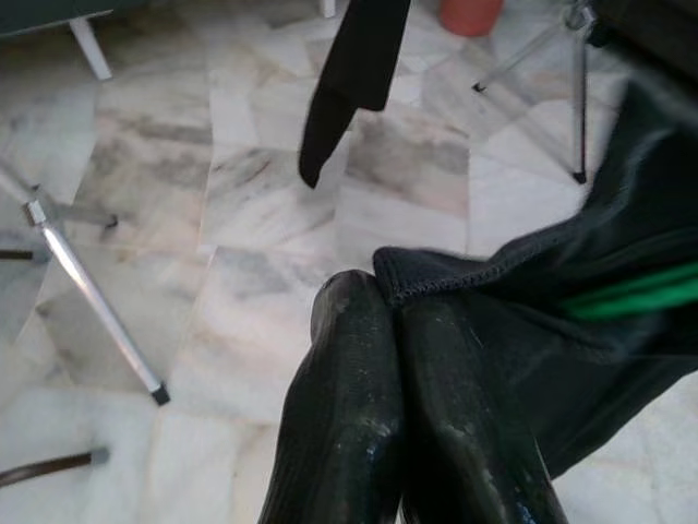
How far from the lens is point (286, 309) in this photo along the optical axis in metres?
0.88

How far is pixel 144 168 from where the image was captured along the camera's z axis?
41.89 inches

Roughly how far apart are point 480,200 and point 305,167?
1.368ft

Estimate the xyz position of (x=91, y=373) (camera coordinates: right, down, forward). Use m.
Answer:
(-0.473, 0.205, 0.803)

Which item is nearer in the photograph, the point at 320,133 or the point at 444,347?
the point at 444,347

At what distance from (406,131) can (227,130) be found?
18.29 inches

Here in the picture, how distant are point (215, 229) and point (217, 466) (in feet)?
1.57

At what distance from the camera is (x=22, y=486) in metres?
0.71

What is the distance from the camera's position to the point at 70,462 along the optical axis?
0.69 m

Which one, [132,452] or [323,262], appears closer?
[132,452]

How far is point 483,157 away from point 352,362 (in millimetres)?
1138

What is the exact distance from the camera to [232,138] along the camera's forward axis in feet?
3.71

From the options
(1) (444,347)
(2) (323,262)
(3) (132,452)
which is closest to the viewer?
(1) (444,347)

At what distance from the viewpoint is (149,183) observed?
103.9 cm

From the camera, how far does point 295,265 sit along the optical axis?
929 millimetres

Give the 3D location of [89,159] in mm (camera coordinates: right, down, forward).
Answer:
(-634, -246, 1072)

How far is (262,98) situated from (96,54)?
0.45m

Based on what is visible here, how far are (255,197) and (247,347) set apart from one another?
1.200 feet

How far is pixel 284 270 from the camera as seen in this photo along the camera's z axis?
0.92 metres

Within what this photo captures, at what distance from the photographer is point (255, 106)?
119.9cm

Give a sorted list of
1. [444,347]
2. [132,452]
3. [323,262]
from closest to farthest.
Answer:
1. [444,347]
2. [132,452]
3. [323,262]

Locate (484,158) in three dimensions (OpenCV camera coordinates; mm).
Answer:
(336, -257, 1111)

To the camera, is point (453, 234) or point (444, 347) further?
point (453, 234)
